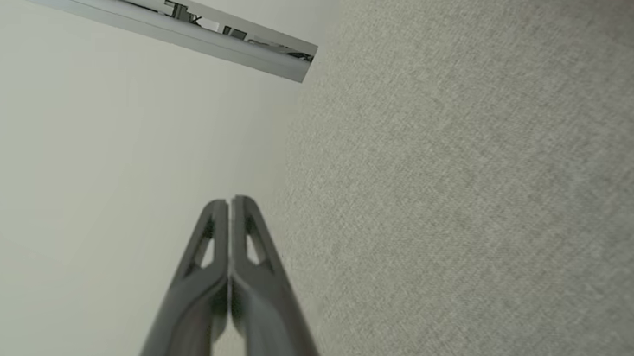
> How far off is the spot at column 111, row 99 from whoever took this picture in m?
The camera is 0.63 meters from the spot at column 111, row 99.
> depth check: the spot at column 554, row 181 beyond the spot at column 216, row 47?
No
> Compute the depth of the spot at column 227, row 3 in camera coordinates. [m]
I'd estimate 0.62 meters.
> Checking: how far is the spot at column 59, row 40 from my camera right now in m?
Maybe 0.56 meters.
